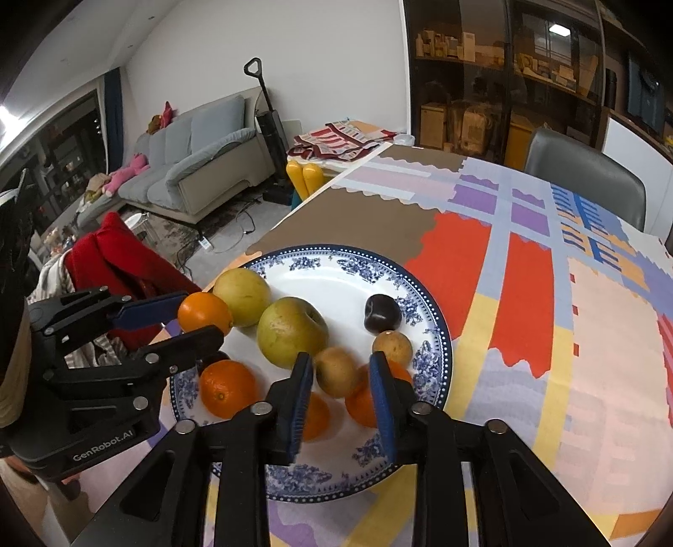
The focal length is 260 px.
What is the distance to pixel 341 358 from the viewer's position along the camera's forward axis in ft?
0.385

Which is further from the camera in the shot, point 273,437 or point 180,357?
point 180,357

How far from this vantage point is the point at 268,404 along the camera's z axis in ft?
0.264

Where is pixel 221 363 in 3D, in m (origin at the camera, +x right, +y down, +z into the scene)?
(-0.077, 0.047, 0.150)

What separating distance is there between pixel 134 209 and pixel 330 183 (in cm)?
339.3

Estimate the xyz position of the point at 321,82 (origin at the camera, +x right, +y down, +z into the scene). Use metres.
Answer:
(-0.119, -1.321, 1.259)

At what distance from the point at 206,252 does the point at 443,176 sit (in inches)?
63.02

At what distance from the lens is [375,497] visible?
4.65 inches

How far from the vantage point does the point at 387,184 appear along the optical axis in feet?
1.187

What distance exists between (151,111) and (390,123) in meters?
3.387

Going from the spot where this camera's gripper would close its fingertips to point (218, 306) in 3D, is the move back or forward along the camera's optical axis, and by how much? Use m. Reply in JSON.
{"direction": "forward", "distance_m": 0.020}

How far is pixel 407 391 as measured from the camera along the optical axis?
9.2 cm

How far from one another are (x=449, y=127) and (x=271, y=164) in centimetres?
143.6

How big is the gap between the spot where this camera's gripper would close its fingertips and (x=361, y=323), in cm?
7.3

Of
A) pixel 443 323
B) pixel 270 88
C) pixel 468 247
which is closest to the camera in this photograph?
pixel 443 323

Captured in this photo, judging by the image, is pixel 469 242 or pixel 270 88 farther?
pixel 270 88

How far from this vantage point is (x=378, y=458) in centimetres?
12.5

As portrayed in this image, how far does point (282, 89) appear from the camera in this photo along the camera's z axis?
1404mm

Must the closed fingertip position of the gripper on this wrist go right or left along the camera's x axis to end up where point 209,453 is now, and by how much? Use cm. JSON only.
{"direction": "left", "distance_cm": 4.2}

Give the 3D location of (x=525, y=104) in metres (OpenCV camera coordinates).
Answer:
(0.803, -0.802, 0.683)

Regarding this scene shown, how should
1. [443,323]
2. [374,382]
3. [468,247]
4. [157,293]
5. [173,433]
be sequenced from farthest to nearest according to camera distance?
[157,293], [468,247], [443,323], [374,382], [173,433]

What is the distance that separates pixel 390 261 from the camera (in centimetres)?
22.7

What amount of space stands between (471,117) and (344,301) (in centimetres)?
116.9

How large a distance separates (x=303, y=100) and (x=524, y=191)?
5.454 ft

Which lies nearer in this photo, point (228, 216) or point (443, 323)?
point (443, 323)

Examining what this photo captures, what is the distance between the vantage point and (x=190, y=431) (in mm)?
62

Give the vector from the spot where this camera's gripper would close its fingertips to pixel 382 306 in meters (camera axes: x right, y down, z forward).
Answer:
(0.028, -0.025, 0.054)
